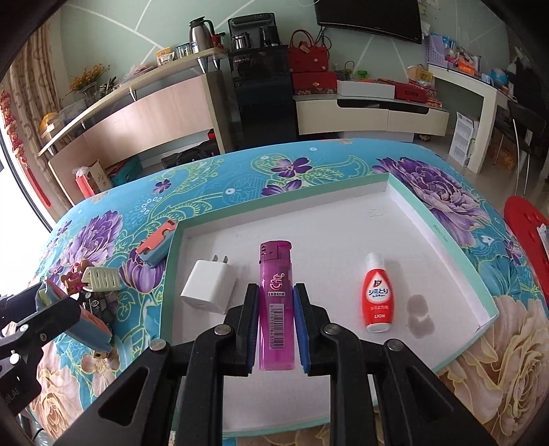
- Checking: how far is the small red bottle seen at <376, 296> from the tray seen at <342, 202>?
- 14.7 cm
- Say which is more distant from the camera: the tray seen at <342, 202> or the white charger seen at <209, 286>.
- The tray
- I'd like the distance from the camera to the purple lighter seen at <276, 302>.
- 11.2 cm
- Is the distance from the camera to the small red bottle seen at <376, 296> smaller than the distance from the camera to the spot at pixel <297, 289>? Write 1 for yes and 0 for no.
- 0
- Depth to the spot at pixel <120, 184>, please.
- 126.8 cm
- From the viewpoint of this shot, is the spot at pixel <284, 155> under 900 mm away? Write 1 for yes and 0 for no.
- 1
